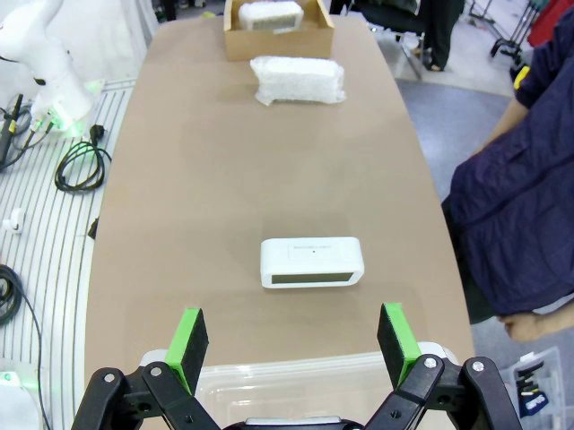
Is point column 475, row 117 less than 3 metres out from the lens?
Yes.
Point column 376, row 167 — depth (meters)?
0.57 metres.
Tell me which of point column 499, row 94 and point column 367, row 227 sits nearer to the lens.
Point column 367, row 227.
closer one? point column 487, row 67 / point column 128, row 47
Point column 128, row 47.
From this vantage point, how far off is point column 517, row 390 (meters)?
1.13 metres.
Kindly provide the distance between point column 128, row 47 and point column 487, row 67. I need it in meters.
2.92 metres.
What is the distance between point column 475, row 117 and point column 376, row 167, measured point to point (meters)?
1.97 metres.
